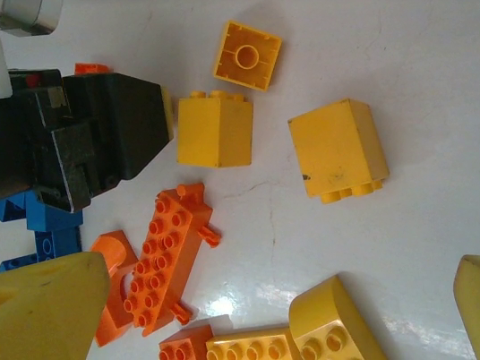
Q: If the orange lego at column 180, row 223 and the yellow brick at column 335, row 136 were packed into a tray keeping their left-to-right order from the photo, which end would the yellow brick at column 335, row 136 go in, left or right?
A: Right
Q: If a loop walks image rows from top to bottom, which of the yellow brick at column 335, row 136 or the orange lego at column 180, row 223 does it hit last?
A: The orange lego
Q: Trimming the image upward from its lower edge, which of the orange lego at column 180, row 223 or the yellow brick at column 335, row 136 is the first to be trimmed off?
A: The orange lego
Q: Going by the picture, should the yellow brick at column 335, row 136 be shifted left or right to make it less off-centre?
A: Left
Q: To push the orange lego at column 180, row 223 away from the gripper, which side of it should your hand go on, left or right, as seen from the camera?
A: Right
